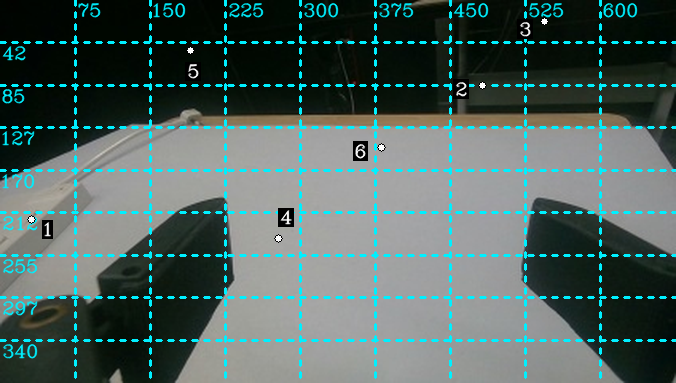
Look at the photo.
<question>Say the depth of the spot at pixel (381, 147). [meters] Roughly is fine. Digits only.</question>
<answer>0.4</answer>
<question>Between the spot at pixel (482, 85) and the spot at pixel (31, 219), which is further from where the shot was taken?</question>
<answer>spot at pixel (482, 85)</answer>
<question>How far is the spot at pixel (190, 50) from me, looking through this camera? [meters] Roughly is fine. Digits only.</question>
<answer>1.4</answer>
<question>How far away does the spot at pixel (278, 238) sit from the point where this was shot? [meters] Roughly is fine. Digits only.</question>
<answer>0.3</answer>
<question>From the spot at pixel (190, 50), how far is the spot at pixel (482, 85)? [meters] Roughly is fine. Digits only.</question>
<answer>1.3</answer>
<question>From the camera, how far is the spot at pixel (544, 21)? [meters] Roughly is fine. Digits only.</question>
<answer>1.6</answer>
